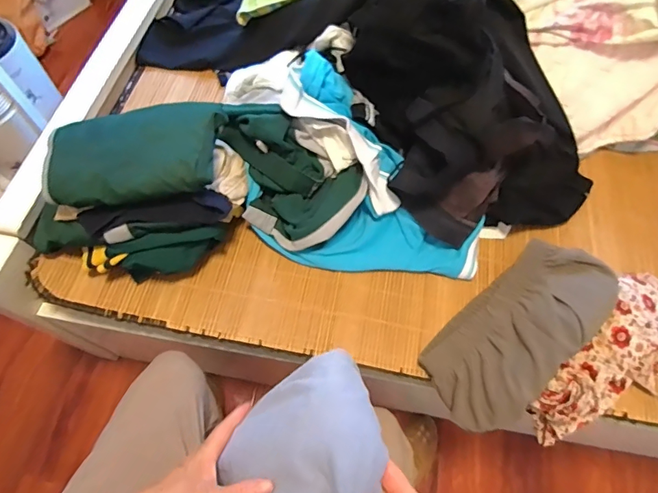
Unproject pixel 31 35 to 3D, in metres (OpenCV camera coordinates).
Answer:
(-0.896, -0.641, 1.305)

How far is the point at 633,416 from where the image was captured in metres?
0.66

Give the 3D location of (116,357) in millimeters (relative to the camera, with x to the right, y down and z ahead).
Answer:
(-454, 236, 959)

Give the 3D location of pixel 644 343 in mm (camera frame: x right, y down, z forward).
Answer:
(473, 144, 632)

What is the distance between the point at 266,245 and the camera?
718mm

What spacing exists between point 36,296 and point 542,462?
106.0cm

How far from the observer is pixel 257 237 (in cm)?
71.6

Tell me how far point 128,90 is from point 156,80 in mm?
57

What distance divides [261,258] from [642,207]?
0.72 meters

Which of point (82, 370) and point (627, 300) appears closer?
point (627, 300)

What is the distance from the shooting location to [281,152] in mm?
720

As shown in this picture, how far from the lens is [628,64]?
73.5cm

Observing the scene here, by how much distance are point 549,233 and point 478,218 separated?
15.9cm

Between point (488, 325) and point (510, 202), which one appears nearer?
point (488, 325)

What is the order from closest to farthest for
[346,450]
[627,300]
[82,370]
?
[346,450] < [627,300] < [82,370]

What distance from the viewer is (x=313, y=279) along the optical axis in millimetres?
725

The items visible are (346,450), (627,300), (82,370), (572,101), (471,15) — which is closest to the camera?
(346,450)

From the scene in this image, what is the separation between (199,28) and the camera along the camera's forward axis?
89.4cm

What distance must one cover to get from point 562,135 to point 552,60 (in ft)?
0.46

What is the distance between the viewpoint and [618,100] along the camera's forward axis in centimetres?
75.1

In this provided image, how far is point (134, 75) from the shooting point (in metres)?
0.87

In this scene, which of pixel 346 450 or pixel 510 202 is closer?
pixel 346 450

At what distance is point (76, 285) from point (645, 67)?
3.379ft
